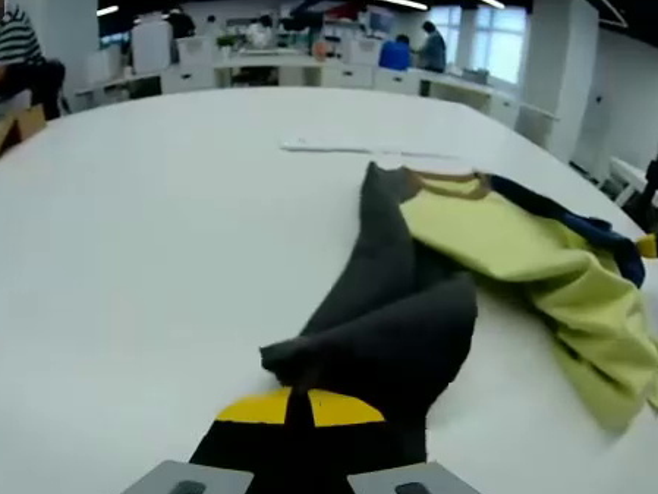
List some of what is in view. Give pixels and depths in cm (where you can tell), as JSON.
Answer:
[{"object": "white table", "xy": [109, 236], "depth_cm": 24.1}, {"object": "dark grey sleeve", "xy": [394, 317]}, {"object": "thin pale strip", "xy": [365, 148], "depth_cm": 45.4}]

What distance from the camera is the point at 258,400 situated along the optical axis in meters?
0.098

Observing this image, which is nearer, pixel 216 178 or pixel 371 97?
pixel 216 178

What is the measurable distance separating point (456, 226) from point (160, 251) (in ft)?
0.878

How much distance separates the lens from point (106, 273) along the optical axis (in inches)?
8.02

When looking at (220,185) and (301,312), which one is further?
(220,185)

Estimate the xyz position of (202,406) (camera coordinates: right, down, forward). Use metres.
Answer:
(-0.066, 0.086, 0.141)

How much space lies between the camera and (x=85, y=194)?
0.305 m

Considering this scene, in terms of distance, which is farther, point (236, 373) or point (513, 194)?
point (513, 194)

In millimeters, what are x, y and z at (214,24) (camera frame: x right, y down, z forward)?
(-1853, -3934, 4130)

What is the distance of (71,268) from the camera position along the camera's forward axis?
203 mm

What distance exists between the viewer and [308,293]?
8.30 inches

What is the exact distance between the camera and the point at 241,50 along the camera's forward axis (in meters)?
4.326

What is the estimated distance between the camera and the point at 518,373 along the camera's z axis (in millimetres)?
169

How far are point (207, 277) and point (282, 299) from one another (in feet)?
0.194

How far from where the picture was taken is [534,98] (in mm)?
3101

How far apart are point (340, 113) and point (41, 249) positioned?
60.2cm

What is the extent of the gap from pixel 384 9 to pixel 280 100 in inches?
220.10
